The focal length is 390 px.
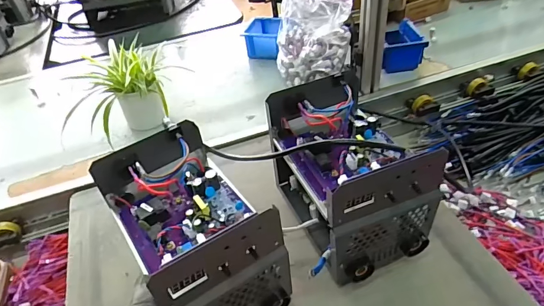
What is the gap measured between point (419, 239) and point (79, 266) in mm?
517

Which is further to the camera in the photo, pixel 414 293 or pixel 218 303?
pixel 414 293

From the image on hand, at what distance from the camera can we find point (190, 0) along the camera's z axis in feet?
4.510

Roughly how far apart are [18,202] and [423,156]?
0.715 m

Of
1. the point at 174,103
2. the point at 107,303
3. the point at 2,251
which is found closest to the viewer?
the point at 107,303

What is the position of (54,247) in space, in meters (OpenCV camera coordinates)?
(-0.385, 0.167, 0.689)

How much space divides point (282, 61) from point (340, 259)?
49.6 centimetres

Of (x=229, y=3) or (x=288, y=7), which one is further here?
(x=229, y=3)

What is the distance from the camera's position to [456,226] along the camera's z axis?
1.987ft

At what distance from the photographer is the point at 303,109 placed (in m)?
0.558

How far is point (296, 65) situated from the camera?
815 millimetres

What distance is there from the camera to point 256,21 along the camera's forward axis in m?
1.051

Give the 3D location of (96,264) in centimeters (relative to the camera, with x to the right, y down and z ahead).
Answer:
(-27.9, 17.6, 61.7)

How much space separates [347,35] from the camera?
819 millimetres

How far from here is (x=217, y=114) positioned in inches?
33.76

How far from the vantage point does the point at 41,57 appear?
1.208 metres

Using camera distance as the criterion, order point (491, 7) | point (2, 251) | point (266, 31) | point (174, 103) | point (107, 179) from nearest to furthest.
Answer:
point (107, 179), point (2, 251), point (174, 103), point (266, 31), point (491, 7)

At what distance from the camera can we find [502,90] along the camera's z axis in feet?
2.914

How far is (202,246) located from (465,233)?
16.51 inches

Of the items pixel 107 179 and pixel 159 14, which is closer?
pixel 107 179

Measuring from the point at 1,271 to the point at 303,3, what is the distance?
0.750 meters

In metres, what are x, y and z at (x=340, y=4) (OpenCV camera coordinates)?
(0.138, -0.298, 0.781)

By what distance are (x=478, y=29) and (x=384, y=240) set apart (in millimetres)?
1009
